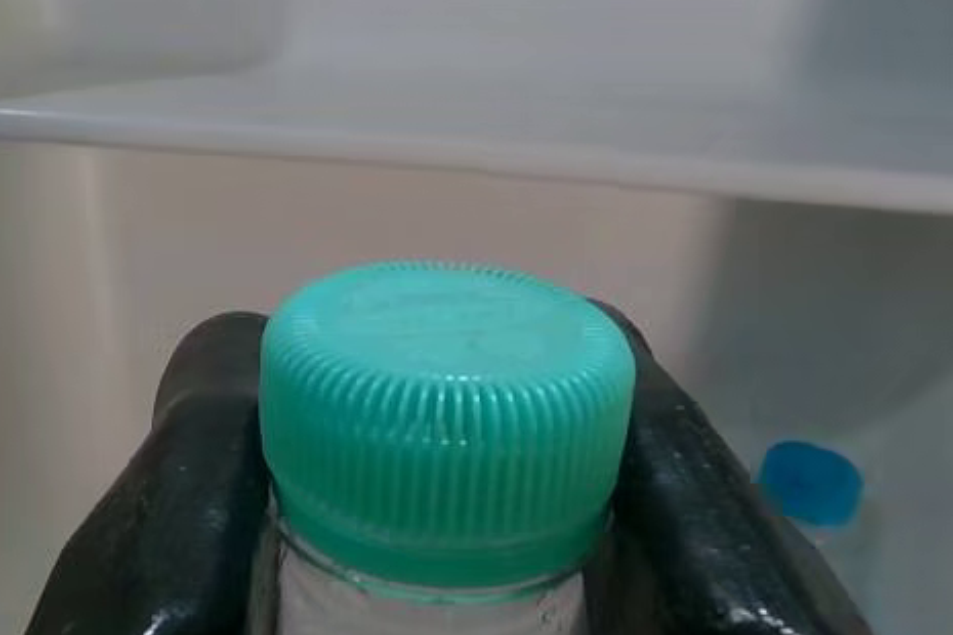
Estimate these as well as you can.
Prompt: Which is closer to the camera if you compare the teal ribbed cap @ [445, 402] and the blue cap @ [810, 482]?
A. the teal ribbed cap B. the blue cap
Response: A

